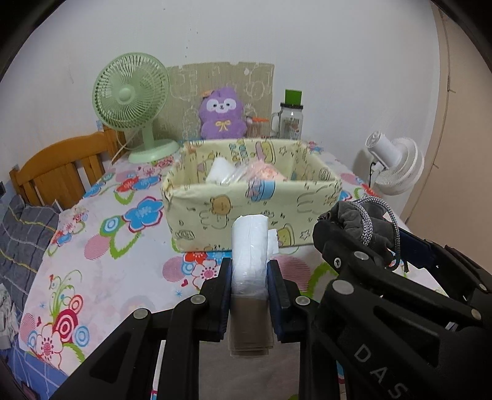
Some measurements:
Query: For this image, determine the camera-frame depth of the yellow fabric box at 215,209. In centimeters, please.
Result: roughly 18.4 cm
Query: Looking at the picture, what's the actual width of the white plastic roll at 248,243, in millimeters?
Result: roughly 21 mm
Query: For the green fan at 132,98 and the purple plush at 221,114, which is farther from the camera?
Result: the purple plush
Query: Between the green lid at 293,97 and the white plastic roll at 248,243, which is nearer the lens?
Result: the white plastic roll
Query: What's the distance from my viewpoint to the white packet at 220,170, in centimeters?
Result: roughly 26.6 cm
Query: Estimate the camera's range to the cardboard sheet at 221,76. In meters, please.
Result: roughly 0.510 m
